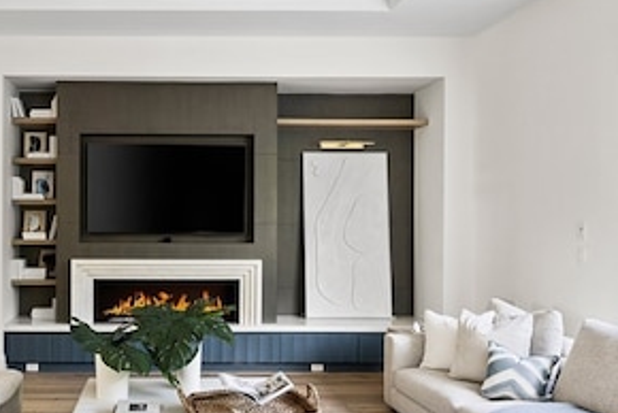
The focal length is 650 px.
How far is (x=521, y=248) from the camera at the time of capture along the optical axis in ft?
17.5

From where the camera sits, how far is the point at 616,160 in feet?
14.4

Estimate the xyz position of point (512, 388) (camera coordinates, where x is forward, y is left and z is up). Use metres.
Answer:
(3.73, -1.05, -0.98)

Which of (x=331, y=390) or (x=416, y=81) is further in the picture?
(x=416, y=81)

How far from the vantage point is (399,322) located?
20.5ft

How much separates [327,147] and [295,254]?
1.06 m

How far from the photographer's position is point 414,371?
14.5 feet

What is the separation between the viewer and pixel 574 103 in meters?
4.77

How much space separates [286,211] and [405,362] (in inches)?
86.6

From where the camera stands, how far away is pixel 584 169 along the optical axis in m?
4.67

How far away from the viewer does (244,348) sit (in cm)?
568

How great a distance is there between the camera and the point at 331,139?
254 inches

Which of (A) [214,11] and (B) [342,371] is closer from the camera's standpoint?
(A) [214,11]

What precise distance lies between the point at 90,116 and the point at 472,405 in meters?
3.82

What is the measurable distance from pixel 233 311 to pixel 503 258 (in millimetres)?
2243

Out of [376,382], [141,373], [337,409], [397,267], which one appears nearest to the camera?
[141,373]

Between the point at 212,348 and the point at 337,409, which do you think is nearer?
the point at 337,409

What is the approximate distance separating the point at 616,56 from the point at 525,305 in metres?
1.87

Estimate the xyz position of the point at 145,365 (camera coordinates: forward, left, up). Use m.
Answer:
(3.11, 0.81, -0.79)

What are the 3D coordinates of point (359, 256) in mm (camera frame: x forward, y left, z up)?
(6224, -418, -472)

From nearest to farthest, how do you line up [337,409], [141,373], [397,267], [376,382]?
1. [141,373]
2. [337,409]
3. [376,382]
4. [397,267]

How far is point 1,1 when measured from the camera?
460cm

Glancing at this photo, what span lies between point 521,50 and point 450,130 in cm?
93
